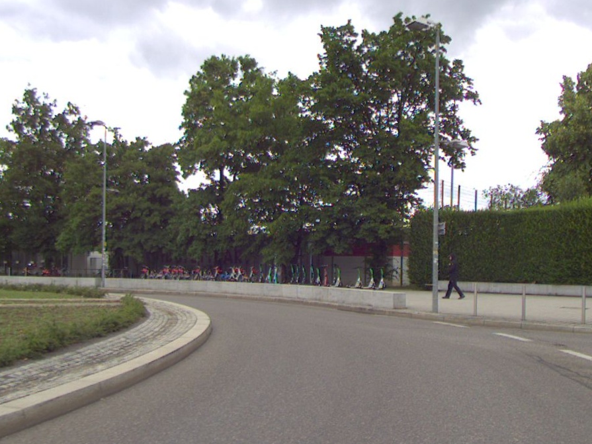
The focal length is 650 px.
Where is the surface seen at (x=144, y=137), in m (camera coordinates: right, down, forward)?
(-12.30, -6.48, 52.94)

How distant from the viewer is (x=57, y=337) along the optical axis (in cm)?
870

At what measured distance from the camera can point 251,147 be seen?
39.5 m

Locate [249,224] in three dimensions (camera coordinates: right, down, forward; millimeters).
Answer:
(-3015, 188, 41584)

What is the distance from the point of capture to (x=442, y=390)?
288 inches

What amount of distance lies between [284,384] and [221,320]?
7.00m

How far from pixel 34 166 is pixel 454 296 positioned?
1712 inches

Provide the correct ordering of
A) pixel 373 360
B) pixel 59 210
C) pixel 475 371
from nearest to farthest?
pixel 475 371 → pixel 373 360 → pixel 59 210

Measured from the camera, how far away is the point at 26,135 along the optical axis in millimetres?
57269

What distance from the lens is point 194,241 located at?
1712 inches

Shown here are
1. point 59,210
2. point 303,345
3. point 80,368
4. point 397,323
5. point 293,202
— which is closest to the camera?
point 80,368

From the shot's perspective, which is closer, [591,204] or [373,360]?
[373,360]

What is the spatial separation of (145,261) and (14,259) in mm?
25165

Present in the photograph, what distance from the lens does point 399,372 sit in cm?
845

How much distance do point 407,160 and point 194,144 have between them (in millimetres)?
13299

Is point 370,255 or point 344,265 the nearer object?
point 370,255

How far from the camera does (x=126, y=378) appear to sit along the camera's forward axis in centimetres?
719

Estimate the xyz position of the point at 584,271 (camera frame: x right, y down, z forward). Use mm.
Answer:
(12422, 2098, 28499)

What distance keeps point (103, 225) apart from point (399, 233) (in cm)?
2273

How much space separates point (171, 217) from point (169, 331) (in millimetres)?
37174

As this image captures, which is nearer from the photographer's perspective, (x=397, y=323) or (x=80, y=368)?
(x=80, y=368)

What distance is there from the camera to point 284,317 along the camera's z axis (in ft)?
50.5

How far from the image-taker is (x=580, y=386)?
25.8ft
